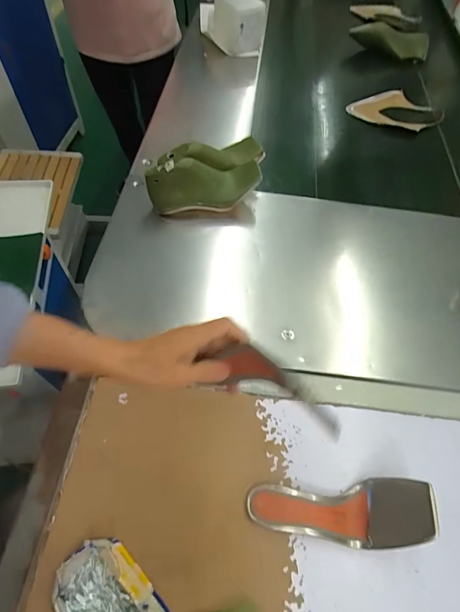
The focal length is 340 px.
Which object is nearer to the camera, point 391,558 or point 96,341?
point 96,341

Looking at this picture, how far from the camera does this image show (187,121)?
1172mm

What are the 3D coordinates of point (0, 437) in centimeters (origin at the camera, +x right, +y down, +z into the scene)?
(-58.9, 33.8, 86.9)

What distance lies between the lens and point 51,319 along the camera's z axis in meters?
0.332

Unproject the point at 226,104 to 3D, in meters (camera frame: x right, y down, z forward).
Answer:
(-0.012, -0.648, 1.089)

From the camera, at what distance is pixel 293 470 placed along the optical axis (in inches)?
17.83

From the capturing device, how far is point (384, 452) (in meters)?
0.473

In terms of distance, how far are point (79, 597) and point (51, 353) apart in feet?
0.892

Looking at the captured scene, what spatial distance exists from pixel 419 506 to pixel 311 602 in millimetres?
166

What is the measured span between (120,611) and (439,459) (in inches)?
17.22

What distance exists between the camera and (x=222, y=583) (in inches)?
15.38

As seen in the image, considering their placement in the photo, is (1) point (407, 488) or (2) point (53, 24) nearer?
(1) point (407, 488)

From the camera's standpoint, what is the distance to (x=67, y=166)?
117.7 centimetres

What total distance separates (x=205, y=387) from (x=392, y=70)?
129.5 cm

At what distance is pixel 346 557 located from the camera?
0.411 m

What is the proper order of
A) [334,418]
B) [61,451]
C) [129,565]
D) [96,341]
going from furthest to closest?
[334,418] > [61,451] > [129,565] > [96,341]

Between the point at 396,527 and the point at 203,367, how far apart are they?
11.95 inches

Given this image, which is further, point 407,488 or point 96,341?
point 407,488

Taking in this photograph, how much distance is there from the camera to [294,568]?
400mm

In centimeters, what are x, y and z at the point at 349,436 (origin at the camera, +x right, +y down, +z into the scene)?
(17.0, 18.5, 48.2)

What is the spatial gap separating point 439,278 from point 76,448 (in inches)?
27.59

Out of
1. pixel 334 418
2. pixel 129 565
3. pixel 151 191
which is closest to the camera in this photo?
pixel 129 565

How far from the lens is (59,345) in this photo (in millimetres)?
326
